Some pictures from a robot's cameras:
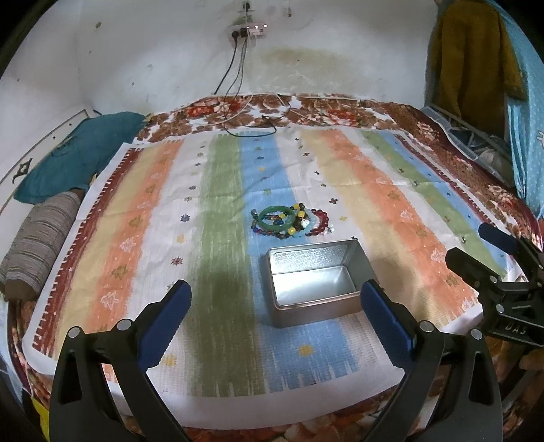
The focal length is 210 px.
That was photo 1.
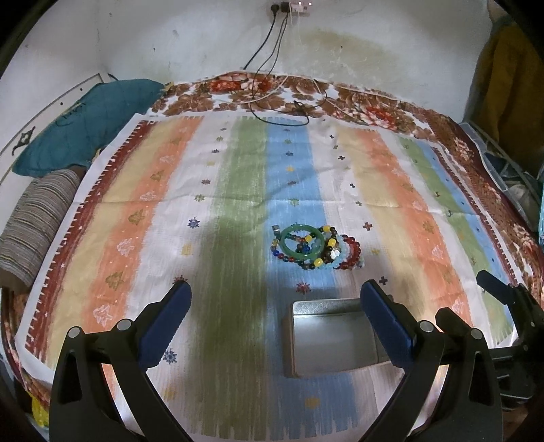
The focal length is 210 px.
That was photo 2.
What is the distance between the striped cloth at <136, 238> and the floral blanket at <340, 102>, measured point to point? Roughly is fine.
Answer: 863 mm
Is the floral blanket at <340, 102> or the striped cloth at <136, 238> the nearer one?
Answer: the striped cloth
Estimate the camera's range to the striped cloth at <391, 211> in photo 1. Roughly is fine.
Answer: 450 mm
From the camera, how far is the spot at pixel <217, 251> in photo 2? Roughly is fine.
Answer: 330 mm
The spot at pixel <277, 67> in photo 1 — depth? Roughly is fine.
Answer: 829 mm
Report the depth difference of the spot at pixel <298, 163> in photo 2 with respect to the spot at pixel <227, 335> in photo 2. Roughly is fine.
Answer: 249 mm
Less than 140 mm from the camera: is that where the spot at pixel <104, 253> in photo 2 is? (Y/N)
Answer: N
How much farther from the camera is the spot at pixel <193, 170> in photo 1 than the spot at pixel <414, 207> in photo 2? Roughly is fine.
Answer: 114 mm
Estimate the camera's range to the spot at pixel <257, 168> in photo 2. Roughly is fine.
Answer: 470 mm
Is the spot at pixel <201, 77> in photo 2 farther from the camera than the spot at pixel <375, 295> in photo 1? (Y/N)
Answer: Y
